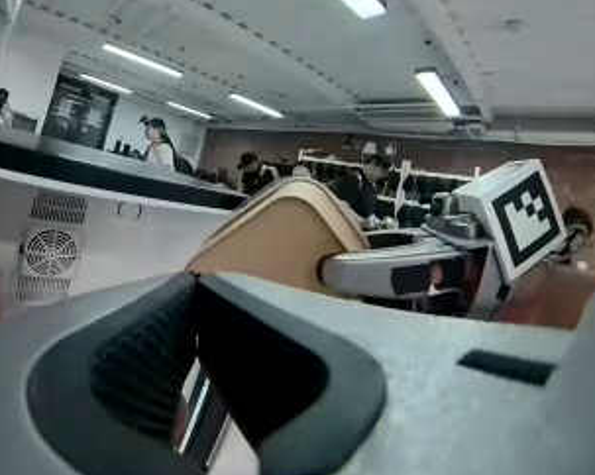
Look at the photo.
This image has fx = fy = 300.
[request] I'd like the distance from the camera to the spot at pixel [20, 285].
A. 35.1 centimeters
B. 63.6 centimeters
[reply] A
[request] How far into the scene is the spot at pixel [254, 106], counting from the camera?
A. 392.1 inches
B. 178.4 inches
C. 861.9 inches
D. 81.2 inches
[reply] B
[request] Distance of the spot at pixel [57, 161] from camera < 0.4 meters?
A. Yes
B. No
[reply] A
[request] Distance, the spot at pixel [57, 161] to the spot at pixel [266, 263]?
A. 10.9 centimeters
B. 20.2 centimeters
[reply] B
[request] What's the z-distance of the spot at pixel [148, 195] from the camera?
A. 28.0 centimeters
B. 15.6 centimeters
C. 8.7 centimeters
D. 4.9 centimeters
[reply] A
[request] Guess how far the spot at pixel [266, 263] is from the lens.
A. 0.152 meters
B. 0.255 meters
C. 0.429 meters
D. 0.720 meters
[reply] B
